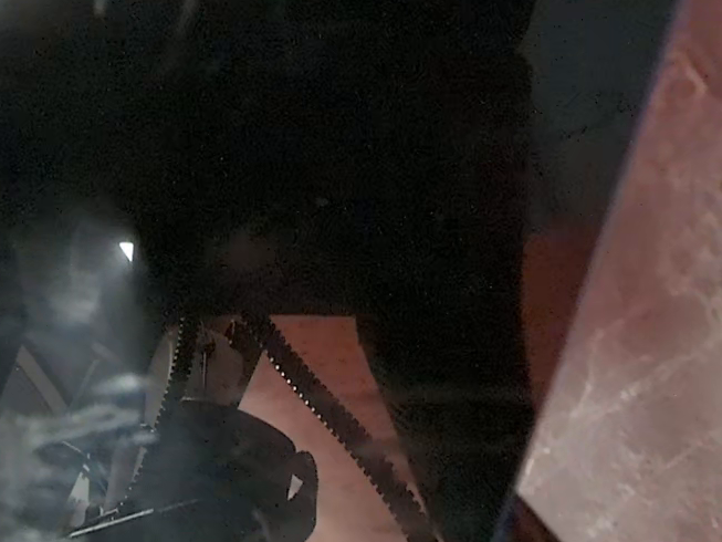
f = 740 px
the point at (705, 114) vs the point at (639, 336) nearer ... The point at (705, 114).
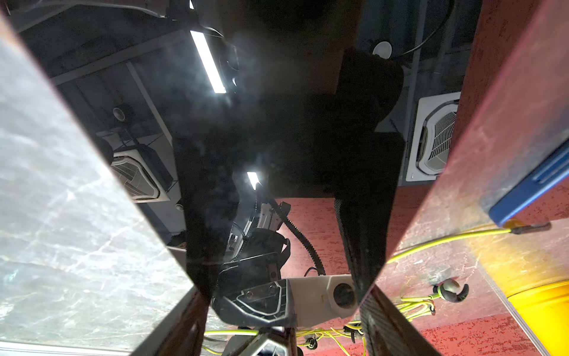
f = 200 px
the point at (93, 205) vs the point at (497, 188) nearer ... The point at (93, 205).
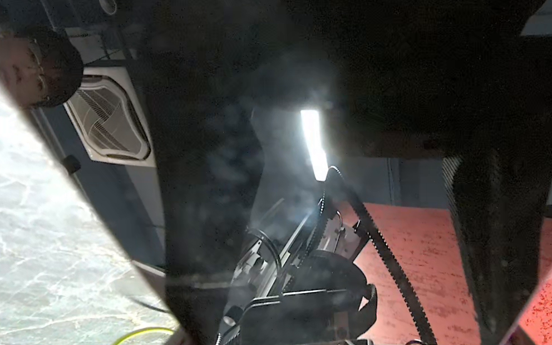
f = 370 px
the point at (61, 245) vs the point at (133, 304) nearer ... The point at (61, 245).
